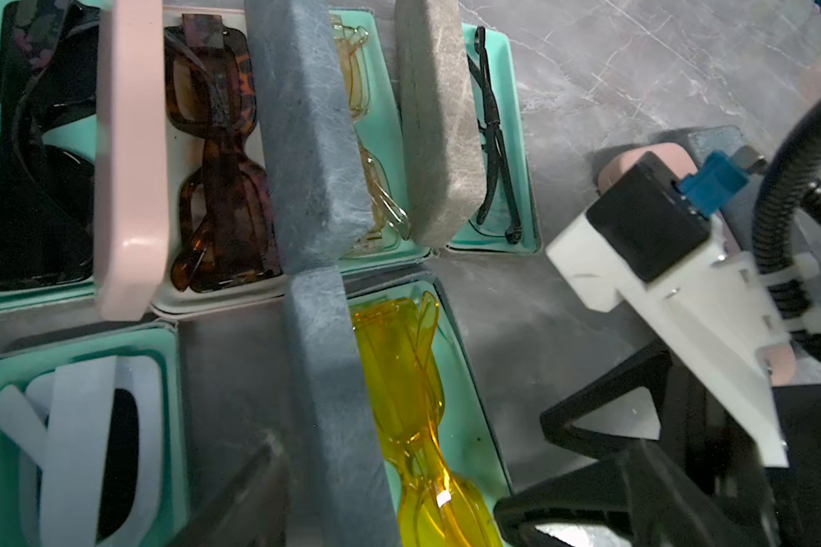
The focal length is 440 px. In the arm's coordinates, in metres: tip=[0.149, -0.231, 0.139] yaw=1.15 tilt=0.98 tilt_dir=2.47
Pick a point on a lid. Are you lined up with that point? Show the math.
Lid: at (335, 431)
Spot straight below the gripper: (370, 457)
Offset right in the picture ≈ -0.024 m
Offset up in the picture ≈ 0.008 m
Picture right, in the arm's axes = (cos(yaw), sin(yaw)) = (cos(1.15), sin(1.15)) = (0.408, 0.913)
Picture up, in the arm's axes = (-sin(yaw), cos(yaw)) = (-0.913, 0.408)
Move = offset right · picture right + offset up · picture up = -0.024 · (0.408, 0.913) + 0.008 · (-0.913, 0.408) = (-0.017, -0.019) m
Goal = tip + move = (0.149, -0.231) + (-0.017, -0.019) = (0.132, -0.250) m
Length of the move = √((-0.017)² + (-0.019)²) = 0.025 m
Lined up (within 0.02 m)? 0.025 ≥ 0.02, so no
